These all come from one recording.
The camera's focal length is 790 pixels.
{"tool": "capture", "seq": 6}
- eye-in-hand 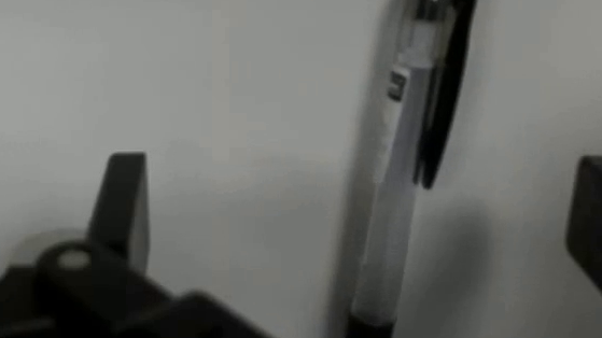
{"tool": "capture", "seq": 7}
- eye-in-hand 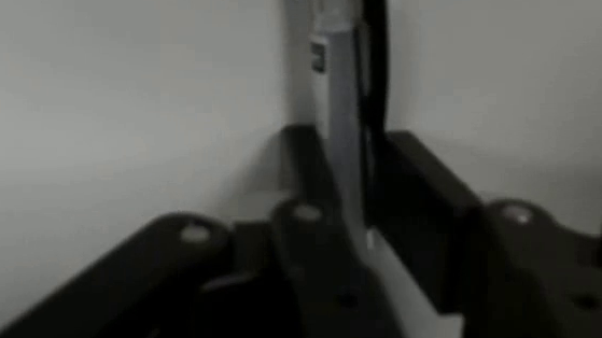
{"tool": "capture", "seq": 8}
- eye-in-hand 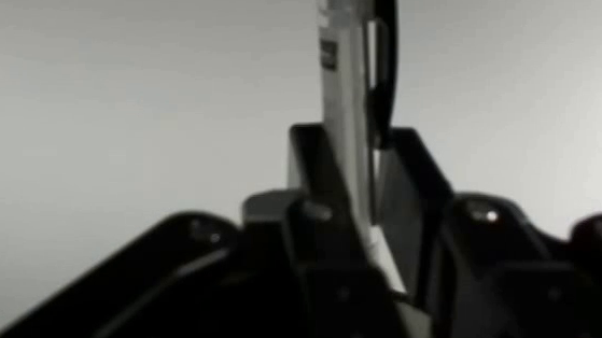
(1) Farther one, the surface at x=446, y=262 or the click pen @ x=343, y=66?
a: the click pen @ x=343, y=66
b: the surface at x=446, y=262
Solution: a
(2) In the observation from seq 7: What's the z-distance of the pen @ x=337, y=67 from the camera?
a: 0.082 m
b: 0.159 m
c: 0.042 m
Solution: b
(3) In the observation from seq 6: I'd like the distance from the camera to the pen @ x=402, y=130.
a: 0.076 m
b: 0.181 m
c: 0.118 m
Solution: b
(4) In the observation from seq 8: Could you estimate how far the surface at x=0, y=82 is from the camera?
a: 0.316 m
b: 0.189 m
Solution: a
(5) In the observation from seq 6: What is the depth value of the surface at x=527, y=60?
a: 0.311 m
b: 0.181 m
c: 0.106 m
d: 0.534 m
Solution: b
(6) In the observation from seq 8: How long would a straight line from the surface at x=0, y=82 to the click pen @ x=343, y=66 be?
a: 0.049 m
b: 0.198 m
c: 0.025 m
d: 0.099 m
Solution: b
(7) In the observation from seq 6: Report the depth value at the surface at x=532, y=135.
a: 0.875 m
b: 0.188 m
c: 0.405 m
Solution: b
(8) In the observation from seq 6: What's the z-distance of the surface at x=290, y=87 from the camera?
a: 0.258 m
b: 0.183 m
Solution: b
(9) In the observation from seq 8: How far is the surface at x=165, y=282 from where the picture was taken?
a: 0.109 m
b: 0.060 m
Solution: a
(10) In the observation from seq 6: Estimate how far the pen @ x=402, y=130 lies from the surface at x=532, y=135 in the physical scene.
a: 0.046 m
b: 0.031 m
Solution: b
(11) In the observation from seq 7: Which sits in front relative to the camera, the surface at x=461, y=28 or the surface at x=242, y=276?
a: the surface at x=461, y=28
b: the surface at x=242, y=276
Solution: b
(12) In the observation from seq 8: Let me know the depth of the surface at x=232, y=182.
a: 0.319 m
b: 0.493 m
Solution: a
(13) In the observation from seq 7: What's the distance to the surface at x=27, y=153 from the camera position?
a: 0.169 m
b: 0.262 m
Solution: a
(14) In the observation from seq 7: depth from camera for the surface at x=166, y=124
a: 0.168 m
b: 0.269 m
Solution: a
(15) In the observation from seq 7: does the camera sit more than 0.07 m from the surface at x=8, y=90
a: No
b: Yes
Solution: b
